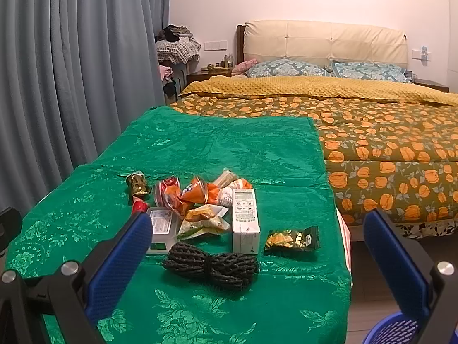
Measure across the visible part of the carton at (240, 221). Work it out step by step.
True size ≈ 4.0 cm
Edges: (231, 222), (258, 221)
Size in pixels = √((258 − 231)² + (222 − 221)²) = 27 px
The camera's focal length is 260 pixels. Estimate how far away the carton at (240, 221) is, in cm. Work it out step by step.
Distance = focal length × true size / size in pixels = 260 × 4.0 / 27 = 38.5 cm
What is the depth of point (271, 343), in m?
0.220
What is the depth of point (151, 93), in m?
2.015
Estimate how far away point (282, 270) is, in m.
0.329
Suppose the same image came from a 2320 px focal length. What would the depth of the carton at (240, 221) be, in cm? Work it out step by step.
Distance = focal length × true size / size in pixels = 2320 × 4.0 / 27 = 343.7 cm
